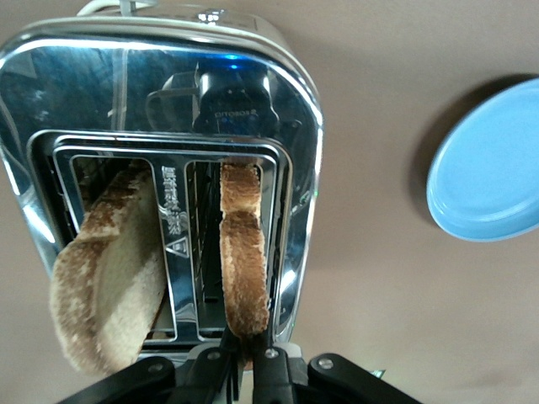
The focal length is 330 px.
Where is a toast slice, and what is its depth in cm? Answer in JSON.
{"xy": [243, 261], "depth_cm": 12.8}
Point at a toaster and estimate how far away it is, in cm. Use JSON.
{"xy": [160, 51], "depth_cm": 12.6}
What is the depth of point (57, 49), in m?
0.124
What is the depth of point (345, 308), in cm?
50.2
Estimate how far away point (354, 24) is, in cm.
28.7
